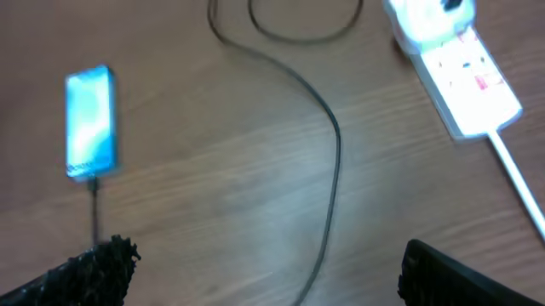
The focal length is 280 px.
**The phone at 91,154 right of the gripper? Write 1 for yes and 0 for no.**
0

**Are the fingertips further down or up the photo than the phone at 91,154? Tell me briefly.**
In the photo, the fingertips appear further down.

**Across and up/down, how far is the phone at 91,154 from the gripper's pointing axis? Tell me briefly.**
Move 24.7 cm to the left and 8.8 cm down.

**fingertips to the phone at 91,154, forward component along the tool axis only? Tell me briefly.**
That'd be 26.8 cm.

